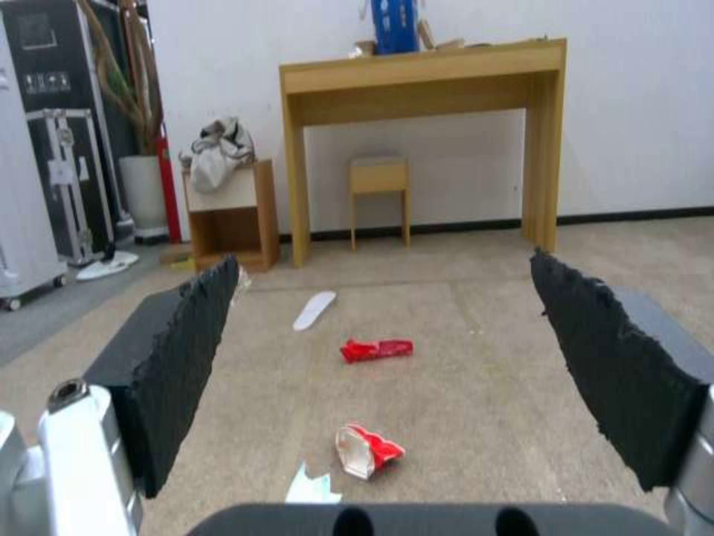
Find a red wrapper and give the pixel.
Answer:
(376, 348)

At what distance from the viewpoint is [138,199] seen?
2598 mm

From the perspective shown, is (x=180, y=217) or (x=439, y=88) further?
(x=180, y=217)

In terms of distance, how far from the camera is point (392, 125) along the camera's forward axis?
2245 mm

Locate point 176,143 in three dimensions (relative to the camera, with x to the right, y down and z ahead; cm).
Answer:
(-119.1, -61.7, 238.1)

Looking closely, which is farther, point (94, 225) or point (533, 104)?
point (94, 225)

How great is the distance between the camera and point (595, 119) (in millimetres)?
2140

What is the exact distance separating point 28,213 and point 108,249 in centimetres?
55.2

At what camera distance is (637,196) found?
219.7 cm

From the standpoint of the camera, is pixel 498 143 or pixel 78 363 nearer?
pixel 78 363

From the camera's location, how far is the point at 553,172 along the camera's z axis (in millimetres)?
1771

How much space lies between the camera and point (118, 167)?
9.089ft

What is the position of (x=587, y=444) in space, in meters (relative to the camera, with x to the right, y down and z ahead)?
(0.505, 0.290, 0.790)

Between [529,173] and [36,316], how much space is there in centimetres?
255.9

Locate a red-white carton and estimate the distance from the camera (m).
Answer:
[366, 448], 0.767 m

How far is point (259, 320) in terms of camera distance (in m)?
1.46

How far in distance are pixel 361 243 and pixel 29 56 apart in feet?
8.54

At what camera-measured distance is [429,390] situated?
3.274ft

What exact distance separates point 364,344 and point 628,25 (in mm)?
2128
